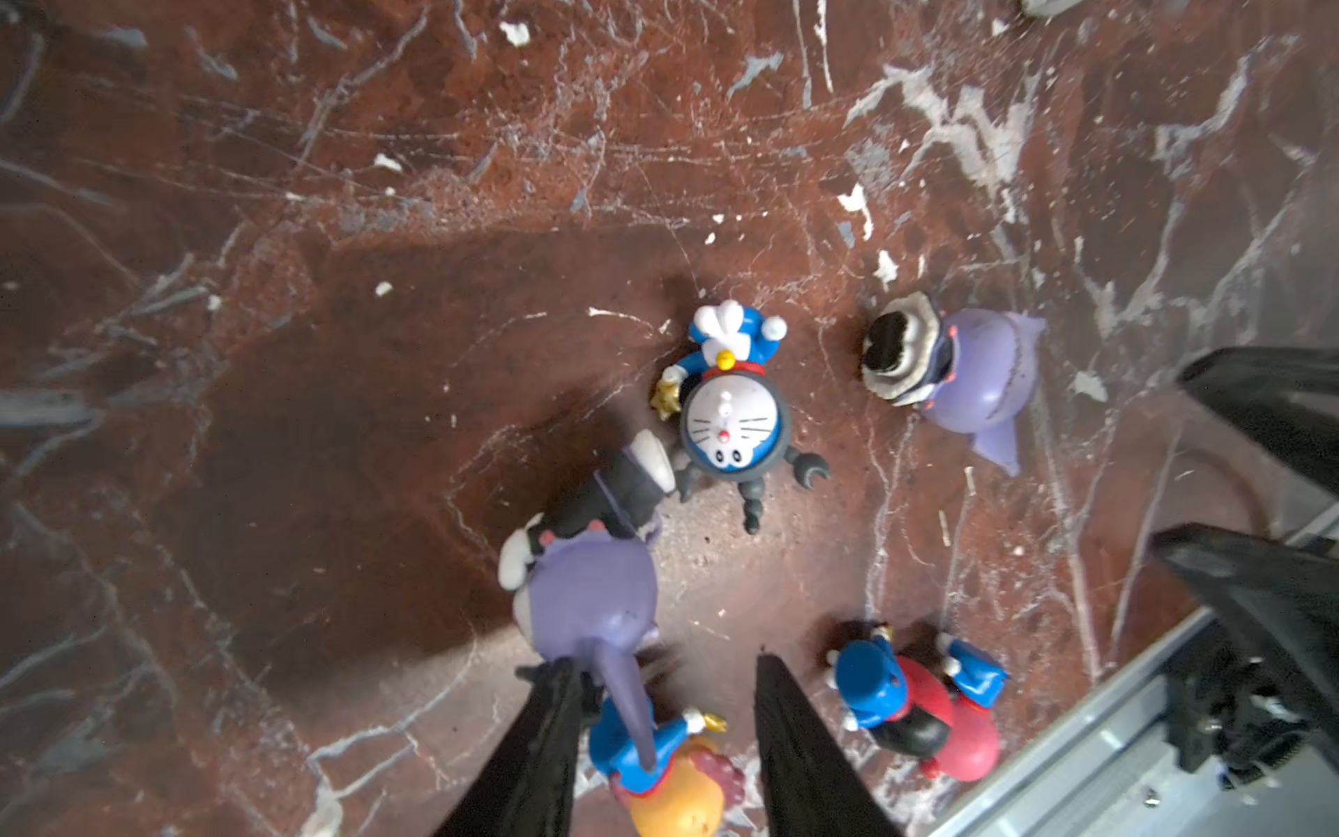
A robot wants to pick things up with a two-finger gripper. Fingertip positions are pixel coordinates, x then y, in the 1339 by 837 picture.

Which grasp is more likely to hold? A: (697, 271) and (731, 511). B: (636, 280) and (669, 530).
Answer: A

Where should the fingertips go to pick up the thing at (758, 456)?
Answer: [[708, 522], [740, 259]]

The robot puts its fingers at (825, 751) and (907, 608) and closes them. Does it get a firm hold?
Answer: Yes

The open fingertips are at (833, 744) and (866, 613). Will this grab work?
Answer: Yes

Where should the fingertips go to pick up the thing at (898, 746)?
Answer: [[841, 753], [911, 620]]

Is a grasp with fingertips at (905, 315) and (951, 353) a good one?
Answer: No

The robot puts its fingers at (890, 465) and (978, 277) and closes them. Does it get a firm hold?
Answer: Yes

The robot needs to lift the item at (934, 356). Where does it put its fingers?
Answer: [[905, 451], [967, 290]]

